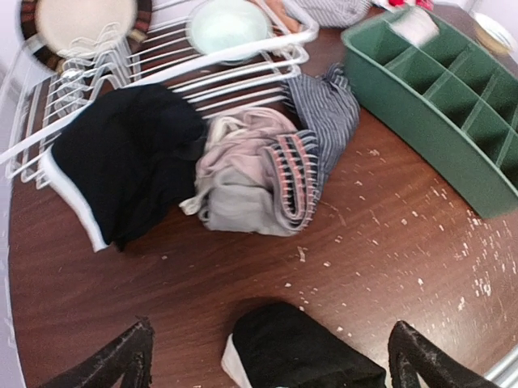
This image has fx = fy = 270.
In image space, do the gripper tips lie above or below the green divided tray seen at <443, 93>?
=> below
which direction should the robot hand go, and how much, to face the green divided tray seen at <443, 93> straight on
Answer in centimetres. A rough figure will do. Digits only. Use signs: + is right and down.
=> +25, -10
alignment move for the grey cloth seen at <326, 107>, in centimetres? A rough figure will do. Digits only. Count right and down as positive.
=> +6, -6
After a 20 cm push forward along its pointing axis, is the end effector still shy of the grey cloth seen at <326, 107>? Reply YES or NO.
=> YES
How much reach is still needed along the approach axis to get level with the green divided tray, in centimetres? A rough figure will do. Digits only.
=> 29
